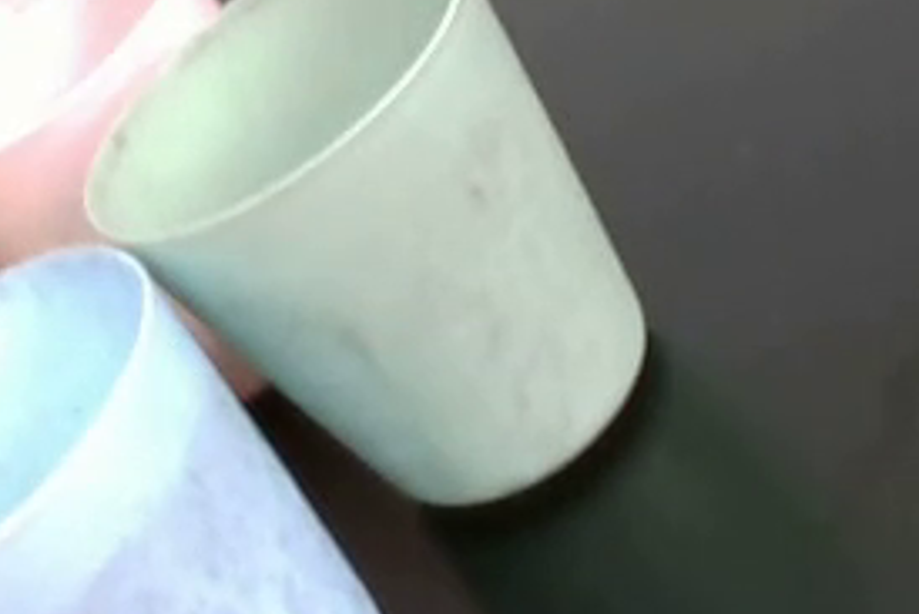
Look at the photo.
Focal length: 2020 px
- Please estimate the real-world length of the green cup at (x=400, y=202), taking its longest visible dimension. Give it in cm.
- About 9.7 cm
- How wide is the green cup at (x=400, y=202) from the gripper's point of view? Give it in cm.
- About 6.1 cm
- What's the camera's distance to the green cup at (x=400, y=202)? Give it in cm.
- About 29.2 cm
